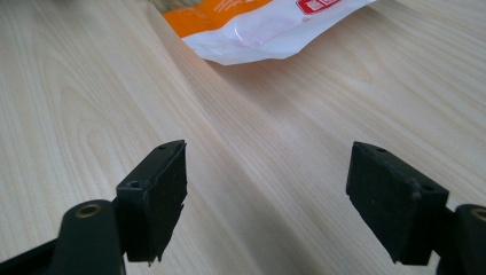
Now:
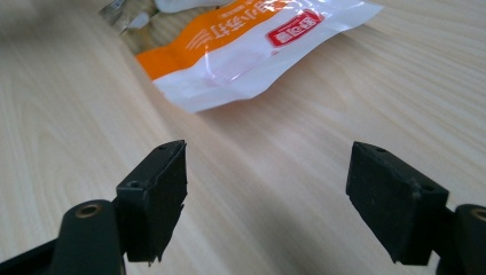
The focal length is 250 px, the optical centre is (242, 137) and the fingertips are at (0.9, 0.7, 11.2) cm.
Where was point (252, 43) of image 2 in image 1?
[283, 9]
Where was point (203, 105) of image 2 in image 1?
[234, 61]
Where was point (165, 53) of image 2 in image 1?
[193, 13]
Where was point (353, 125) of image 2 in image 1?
[380, 96]
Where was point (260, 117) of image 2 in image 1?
[286, 84]
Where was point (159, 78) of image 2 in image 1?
[188, 36]
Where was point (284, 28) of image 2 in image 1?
out of view
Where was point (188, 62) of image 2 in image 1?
[217, 23]
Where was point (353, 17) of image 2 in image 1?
out of view
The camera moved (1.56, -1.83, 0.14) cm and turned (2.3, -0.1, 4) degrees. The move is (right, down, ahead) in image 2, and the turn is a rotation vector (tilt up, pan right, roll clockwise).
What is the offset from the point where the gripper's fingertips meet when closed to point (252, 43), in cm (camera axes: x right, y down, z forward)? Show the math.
Match in image 1: (283, 9)
Lens distortion: small
Without the rotation = (283, 9) rotated by (-2.3, 0.1, -4) degrees = (274, 19)
Shift in y = 19 - 43 = -24 px
Pixels from centre = 19 - 137 = -118 px
Depth = (focal length × move down - pixels from centre × move ahead) / shift = (250 × (-1.83) - (-118) × 0.14) / (-24) = (-457.5 - (-16.52)) / (-24) = -440.98 / (-24) = 18.4 cm
Right of the camera = (x - centre x) × depth / focal length = (252 - 242) × 18.4 / 250 = 0.7 cm
Down from the camera = (y - centre y) × depth / focal length = (43 - 137) × 18.4 / 250 = -6.9 cm
From the fingertips = (right, down, depth) - fingertips = (0.7, -6.9, 18.4) - (0.9, 0.7, 11.2) = (-0.2, -7.6, 7.2) cm
If I closed now, would that point be between the fingertips? no
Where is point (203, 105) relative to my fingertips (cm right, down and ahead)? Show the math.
Match in image 1: (234, 61)
Lens distortion: small
Without the rotation = (234, 61) rotated by (-2.3, 0.1, -4) degrees = (230, 73)
Shift in y = 73 - 105 = -32 px
Pixels from centre = 73 - 137 = -64 px
Depth = (focal length × move down - pixels from centre × move ahead) / shift = (250 × (-1.83) - (-64) × 0.14) / (-32) = (-457.5 - (-8.96)) / (-32) = -448.54 / (-32) = 14.0 cm
Right of the camera = (x - centre x) × depth / focal length = (203 - 242) × 14.0 / 250 = -2.2 cm
Down from the camera = (y - centre y) × depth / focal length = (105 - 137) × 14.0 / 250 = -1.8 cm
From the fingertips = (right, down, depth) - fingertips = (-2.2, -1.8, 14.0) - (0.9, 0.7, 11.2) = (-3.1, -2.5, 2.8) cm
If I closed now, would that point be between the fingertips? no
